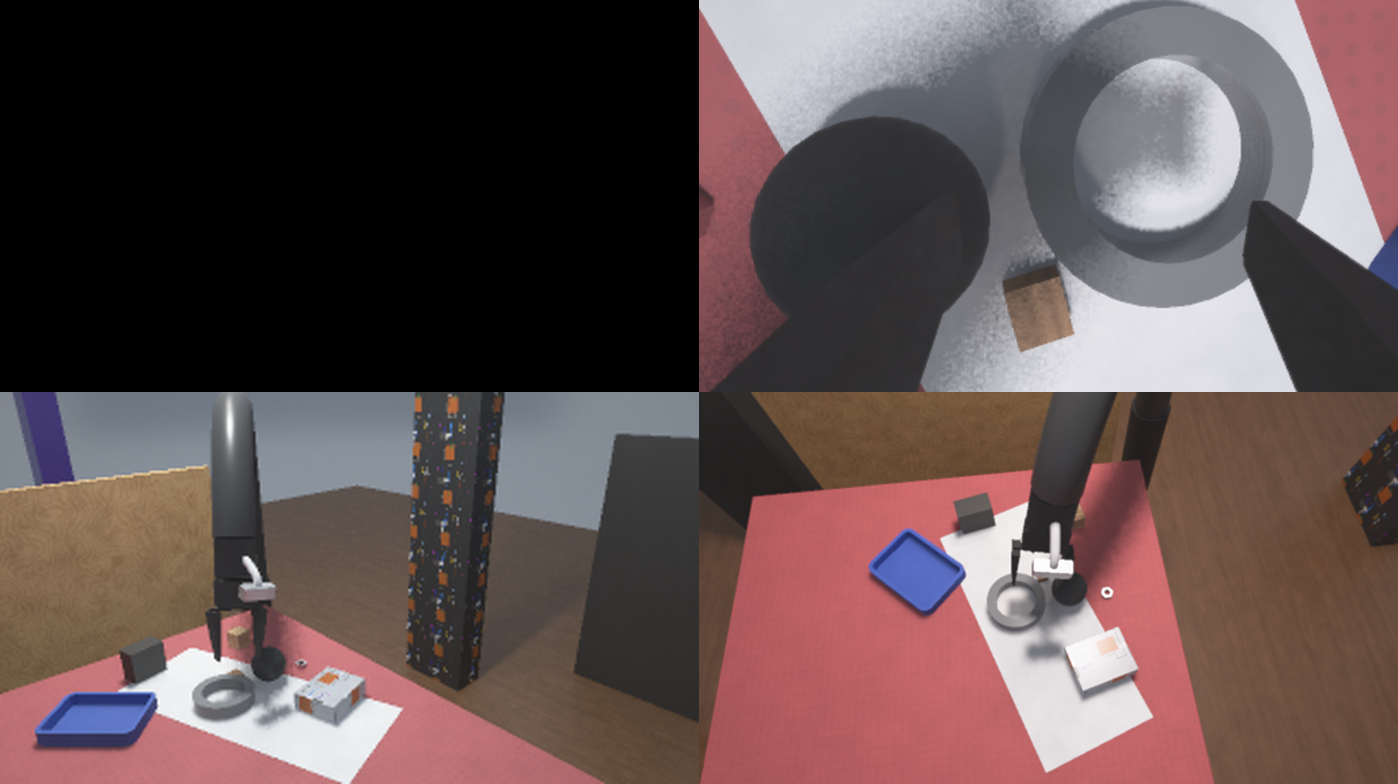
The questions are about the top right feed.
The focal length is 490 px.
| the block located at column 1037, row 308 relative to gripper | 2.2 cm left, 5.9 cm down, 4.0 cm forward |
